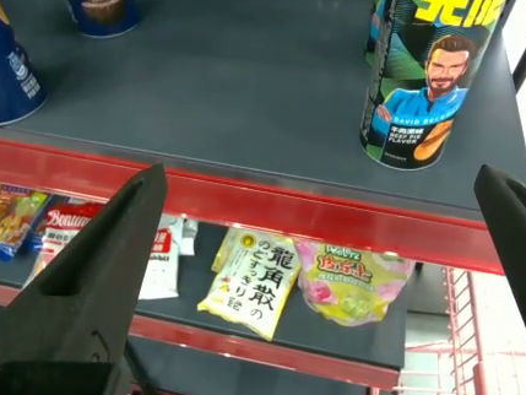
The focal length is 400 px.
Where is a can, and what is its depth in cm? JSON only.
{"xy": [443, 12], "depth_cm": 19.9}
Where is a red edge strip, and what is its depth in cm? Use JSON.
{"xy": [274, 356], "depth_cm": 64.1}
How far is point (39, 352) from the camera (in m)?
0.064
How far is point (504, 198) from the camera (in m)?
0.108
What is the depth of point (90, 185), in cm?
31.7
